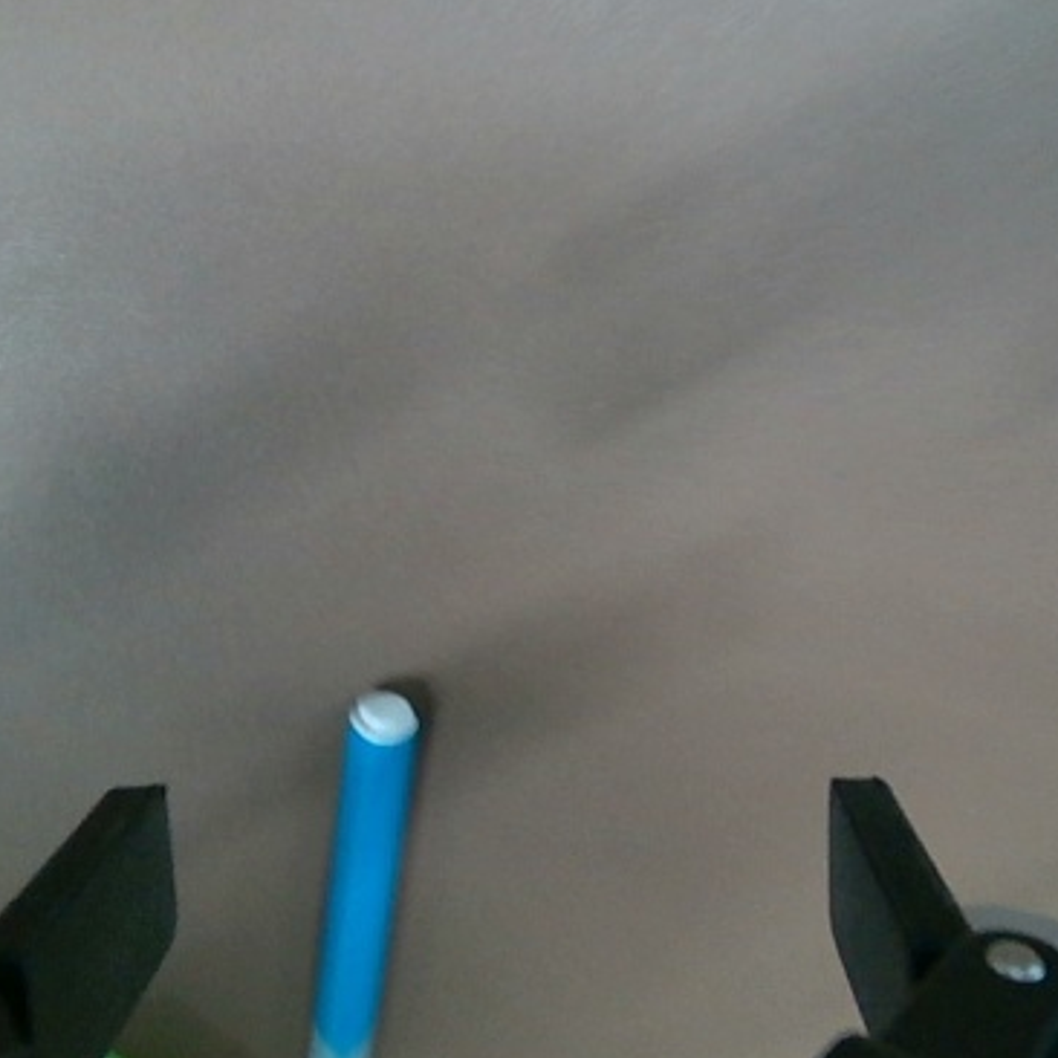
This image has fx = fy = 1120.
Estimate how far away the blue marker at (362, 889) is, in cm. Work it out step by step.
Real span ≈ 1.7 cm
Endpoints: (326, 885), (398, 893)
Apparent span = √((398 - 326)² + (893 - 885)²) = 72 px
Distance = focal length × real span / apparent span = 1120 × 1.7 / 72 = 26.4 cm
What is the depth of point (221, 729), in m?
0.265
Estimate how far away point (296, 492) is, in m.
0.248
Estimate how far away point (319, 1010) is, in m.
0.278
